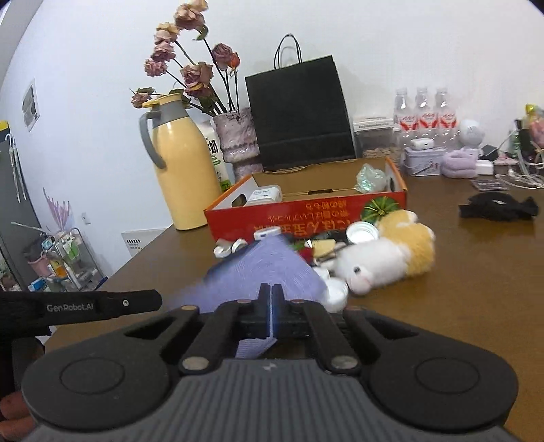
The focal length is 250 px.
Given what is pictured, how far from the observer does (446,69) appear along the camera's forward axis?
1.565ft

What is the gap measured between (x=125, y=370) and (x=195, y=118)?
0.770 m

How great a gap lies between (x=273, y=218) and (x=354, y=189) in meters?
0.247

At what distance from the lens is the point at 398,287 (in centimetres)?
25.3

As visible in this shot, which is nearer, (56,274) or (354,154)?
(354,154)

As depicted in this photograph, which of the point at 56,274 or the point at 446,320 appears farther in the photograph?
the point at 56,274

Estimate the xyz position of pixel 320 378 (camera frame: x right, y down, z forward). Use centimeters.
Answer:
(1.1, 3.4, 5.0)

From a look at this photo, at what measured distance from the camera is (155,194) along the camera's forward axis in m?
1.029

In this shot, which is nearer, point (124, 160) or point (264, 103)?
point (264, 103)

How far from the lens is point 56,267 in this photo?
1377 mm

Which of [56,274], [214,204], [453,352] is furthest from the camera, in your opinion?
[56,274]

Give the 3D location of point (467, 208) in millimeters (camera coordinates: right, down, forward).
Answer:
(314, -31, 318)

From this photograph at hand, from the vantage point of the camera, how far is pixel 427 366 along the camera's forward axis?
4.7 centimetres

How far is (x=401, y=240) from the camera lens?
0.245 metres

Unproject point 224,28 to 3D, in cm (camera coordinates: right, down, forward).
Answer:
(-15.0, -63.0, 61.3)

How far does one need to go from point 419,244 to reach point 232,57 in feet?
1.856

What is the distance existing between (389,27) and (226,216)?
667 millimetres

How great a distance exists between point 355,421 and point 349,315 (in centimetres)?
4.8

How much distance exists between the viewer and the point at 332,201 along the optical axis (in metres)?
0.350

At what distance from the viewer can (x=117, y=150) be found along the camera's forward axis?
98.2cm

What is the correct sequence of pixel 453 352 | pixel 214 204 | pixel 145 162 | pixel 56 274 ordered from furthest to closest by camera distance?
pixel 56 274 > pixel 145 162 > pixel 214 204 > pixel 453 352

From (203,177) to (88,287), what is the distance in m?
1.596

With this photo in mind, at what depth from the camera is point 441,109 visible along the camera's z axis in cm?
52.1
